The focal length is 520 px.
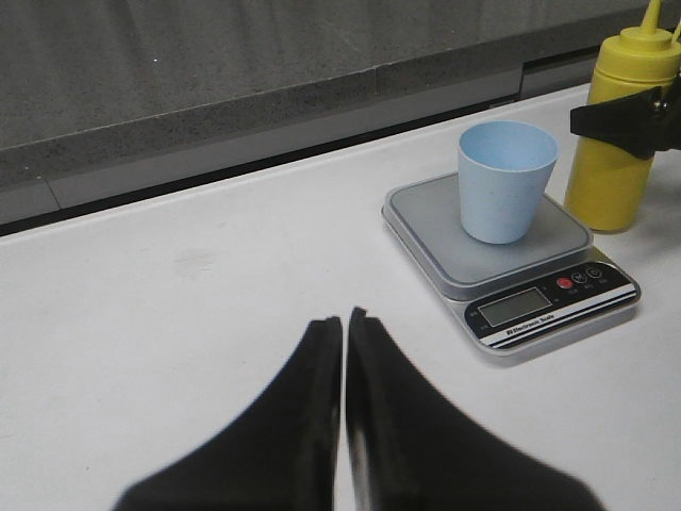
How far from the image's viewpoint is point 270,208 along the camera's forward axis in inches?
22.31

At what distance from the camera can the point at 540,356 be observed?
1.313ft

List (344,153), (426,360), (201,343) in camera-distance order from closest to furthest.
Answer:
(426,360), (201,343), (344,153)

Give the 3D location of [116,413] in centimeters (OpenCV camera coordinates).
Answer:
(-16.5, 13.3, 38.6)

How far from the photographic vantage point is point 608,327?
417 mm

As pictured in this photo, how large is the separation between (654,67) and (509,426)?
289mm

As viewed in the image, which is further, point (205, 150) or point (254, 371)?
point (205, 150)

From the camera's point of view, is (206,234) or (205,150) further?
(205,150)

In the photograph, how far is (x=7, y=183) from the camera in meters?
0.527

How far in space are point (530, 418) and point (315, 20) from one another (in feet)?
1.927

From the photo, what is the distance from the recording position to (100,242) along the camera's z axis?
0.541 meters

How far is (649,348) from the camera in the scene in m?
0.399

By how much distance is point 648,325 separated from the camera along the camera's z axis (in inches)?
16.37

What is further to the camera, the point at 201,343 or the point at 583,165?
the point at 583,165

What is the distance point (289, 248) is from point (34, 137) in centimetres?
27.5

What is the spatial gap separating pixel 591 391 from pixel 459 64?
41.3cm

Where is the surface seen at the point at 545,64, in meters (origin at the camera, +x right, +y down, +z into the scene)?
(0.273, -0.224, 0.703)

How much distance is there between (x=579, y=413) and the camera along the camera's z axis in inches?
14.30

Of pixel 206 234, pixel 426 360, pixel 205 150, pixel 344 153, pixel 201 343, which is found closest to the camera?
pixel 426 360

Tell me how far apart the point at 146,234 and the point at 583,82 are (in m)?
0.621

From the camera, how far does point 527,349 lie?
0.406m

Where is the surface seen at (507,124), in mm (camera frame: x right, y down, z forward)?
(137, -89, 435)
